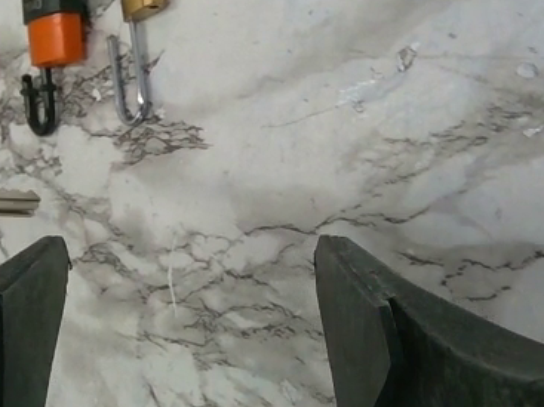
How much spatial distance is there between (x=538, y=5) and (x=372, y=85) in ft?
0.200

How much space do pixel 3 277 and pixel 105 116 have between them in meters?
0.226

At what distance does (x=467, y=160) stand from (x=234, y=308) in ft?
0.407

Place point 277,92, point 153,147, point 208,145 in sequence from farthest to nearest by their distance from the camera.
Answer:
point 153,147
point 208,145
point 277,92

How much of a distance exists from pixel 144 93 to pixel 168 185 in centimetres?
5.0

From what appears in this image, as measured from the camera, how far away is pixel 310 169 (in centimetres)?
24.4

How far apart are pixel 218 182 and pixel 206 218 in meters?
0.019

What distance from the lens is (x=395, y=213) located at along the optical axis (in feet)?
0.732

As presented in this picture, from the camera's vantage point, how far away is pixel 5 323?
9.9 cm

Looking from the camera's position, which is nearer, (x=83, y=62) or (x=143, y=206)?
(x=143, y=206)

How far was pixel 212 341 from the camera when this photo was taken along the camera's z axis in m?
0.281

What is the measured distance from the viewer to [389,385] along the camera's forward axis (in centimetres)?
9.4

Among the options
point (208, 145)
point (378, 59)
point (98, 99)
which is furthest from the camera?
point (98, 99)

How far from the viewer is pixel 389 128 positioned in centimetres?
22.2

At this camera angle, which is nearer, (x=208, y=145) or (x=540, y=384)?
(x=540, y=384)

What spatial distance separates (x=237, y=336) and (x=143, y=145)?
0.111m

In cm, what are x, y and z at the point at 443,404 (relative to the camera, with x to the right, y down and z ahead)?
(2.0, 2.4, 7.3)

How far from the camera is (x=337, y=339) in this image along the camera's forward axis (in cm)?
13.2

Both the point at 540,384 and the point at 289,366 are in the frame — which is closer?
the point at 540,384

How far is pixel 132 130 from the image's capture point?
1.012ft

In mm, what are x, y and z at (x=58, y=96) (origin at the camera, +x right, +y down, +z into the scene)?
(-132, -66, 349)

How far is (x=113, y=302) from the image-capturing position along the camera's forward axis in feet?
1.065

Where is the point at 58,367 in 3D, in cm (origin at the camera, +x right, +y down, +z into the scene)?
(-13.4, 10.3, 36.0)
